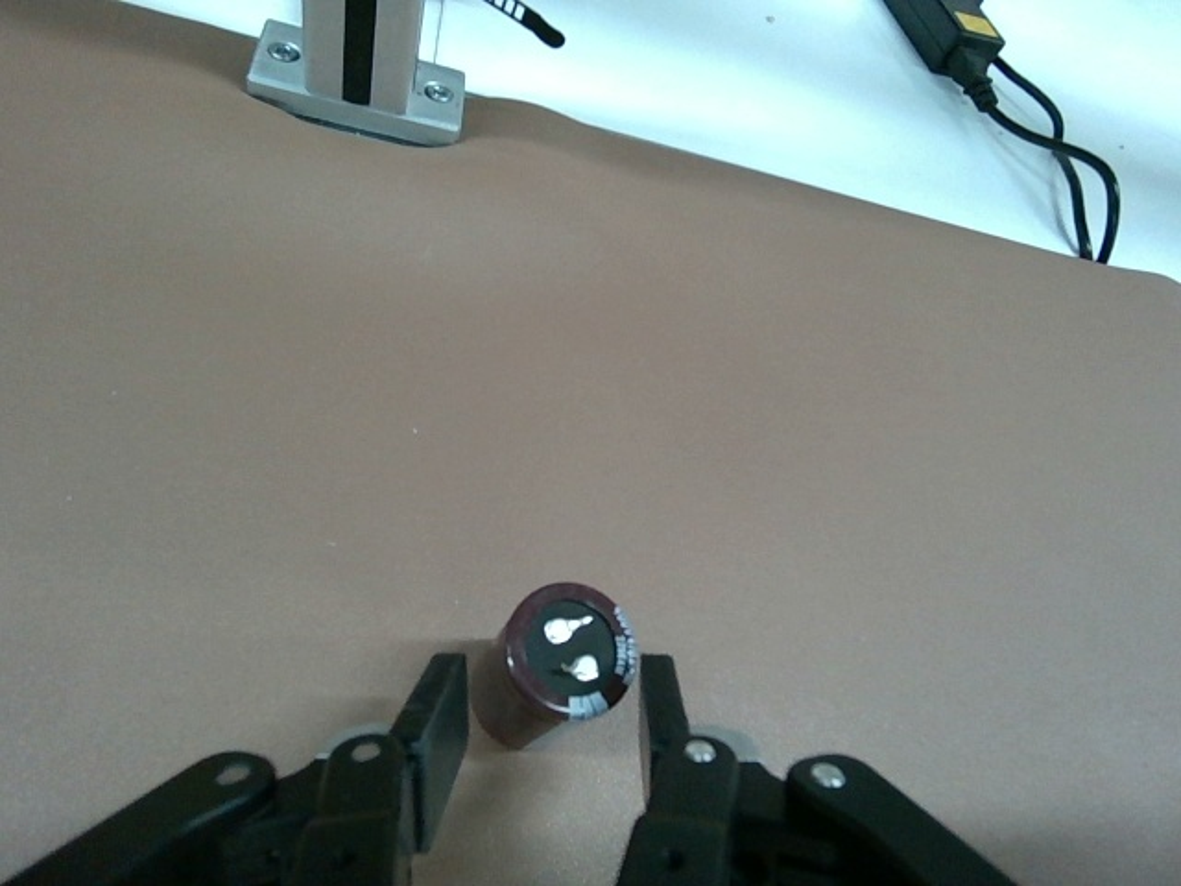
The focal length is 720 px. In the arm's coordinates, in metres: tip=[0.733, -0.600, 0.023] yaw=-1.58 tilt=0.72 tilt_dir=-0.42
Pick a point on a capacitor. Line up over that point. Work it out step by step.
Capacitor: at (563, 665)
Where the gripper would land: (551, 721)
Error right in the image ≈ -0.003 m
Error up in the image ≈ 0.008 m
Image right, in the arm's axes = (cos(yaw), sin(yaw)) = (cos(-1.58), sin(-1.58)) = (-0.009, -1.000)
Image up, in the arm's axes = (-sin(yaw), cos(yaw)) = (1.000, -0.009)
Move = error right × image right + error up × image up = -0.003 × (-0.009, -1.000) + 0.008 × (1.000, -0.009) = (0.008, 0.003) m
Target = tip + move = (0.733, -0.600) + (0.008, 0.003) = (0.741, -0.597) m
Distance to move = √(0.008² + 0.003²) = 0.009 m
Lined up before moving (within 0.02 m)? 0.009 < 0.02, so yes
